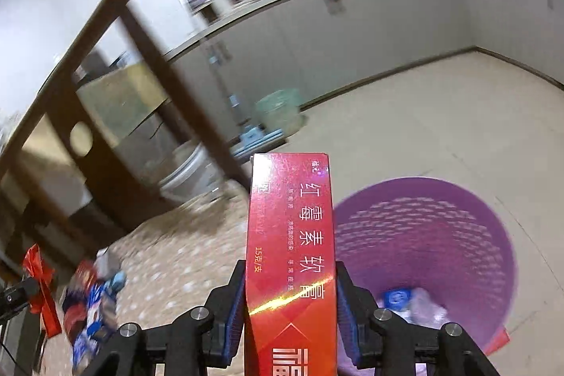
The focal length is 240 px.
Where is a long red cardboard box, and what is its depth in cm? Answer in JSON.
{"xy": [291, 287], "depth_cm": 9.3}
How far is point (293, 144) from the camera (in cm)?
125.8
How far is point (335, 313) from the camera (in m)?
0.09
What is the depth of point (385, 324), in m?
0.07
